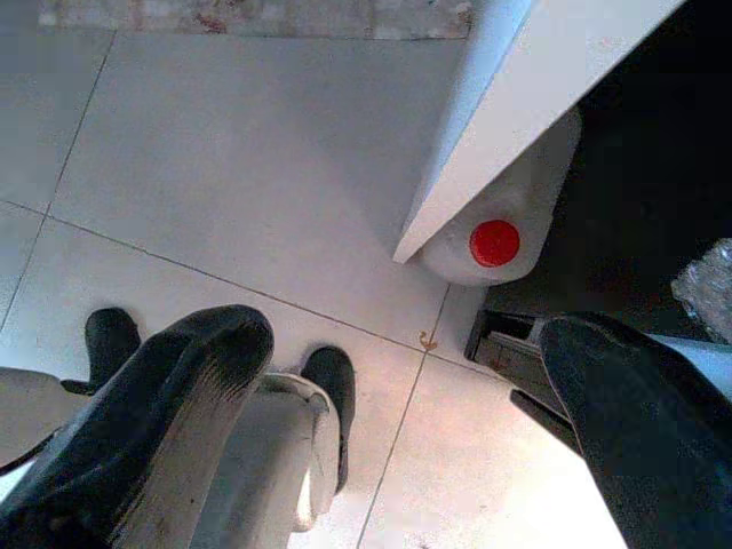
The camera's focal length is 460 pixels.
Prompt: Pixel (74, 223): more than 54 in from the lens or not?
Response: no

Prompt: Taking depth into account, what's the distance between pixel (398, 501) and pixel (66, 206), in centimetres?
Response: about 62.6 cm

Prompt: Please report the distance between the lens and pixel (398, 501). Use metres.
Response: about 0.630 m

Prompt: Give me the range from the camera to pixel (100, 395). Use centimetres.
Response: about 6.5 cm

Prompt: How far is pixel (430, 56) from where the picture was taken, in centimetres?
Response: about 64.4 cm

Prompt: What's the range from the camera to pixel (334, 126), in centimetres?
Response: about 64.6 cm

